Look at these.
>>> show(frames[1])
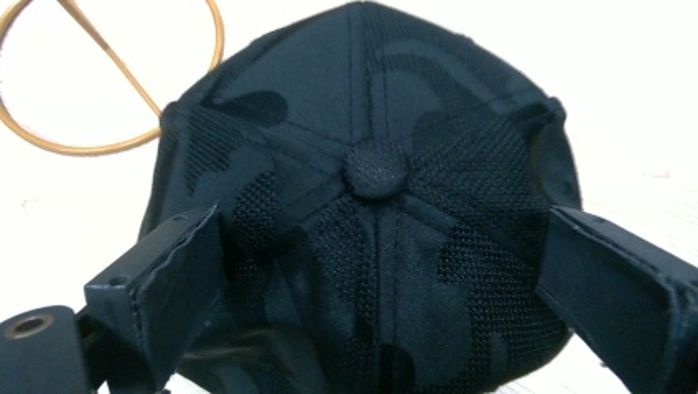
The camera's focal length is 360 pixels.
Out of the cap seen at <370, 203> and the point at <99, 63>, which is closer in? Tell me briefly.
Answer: Looks like the cap seen at <370, 203>.
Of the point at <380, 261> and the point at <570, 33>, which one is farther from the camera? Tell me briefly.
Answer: The point at <570, 33> is more distant.
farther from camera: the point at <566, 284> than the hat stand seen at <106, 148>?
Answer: nope
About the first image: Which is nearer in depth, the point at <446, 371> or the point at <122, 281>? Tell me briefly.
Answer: The point at <122, 281>.
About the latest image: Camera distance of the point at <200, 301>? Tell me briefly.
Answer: About 8.1 centimetres from the camera.
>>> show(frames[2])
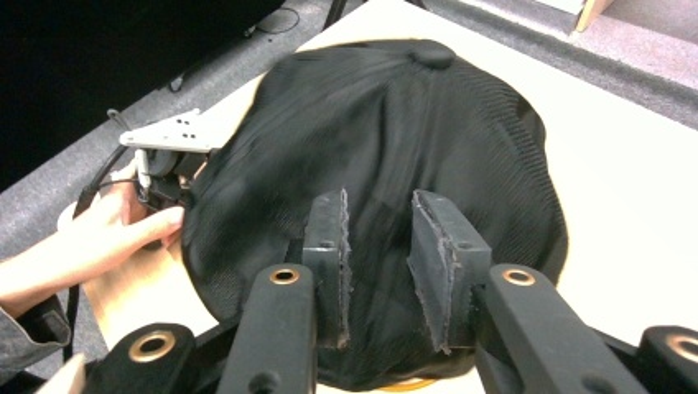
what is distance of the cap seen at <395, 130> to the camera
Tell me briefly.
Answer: It's roughly 13.5 centimetres from the lens.
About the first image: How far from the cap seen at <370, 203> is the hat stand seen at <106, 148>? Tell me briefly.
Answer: Just about 21.1 centimetres.
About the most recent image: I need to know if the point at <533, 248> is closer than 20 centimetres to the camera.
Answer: yep
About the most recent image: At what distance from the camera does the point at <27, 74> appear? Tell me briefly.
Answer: 112.4 centimetres from the camera.
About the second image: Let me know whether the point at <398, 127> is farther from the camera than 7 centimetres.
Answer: yep
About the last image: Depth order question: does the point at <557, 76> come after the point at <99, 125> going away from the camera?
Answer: nope
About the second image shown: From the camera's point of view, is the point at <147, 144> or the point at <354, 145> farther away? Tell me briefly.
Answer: the point at <147, 144>
